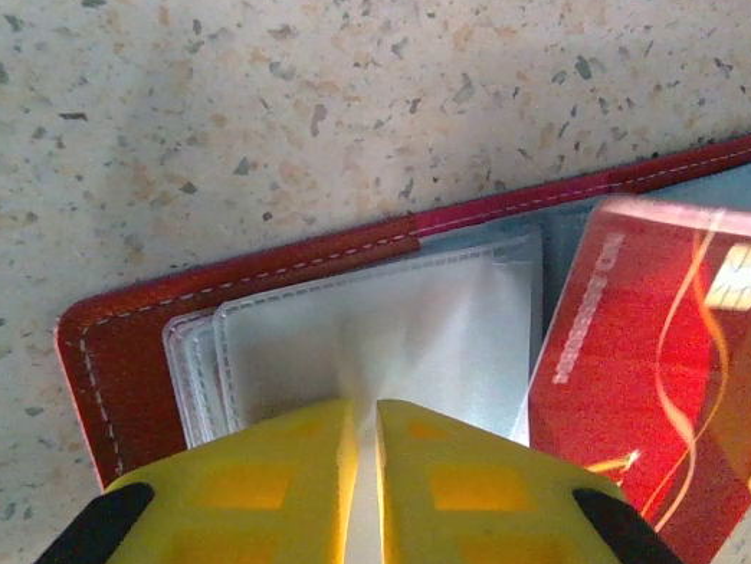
In a left-right mirrored copy of this photo, which side shows the red card holder at column 110, row 334, left or right?
right
Scanning the photo from its right edge to its left, does the centre come before or after the red credit card at column 675, row 373?
after
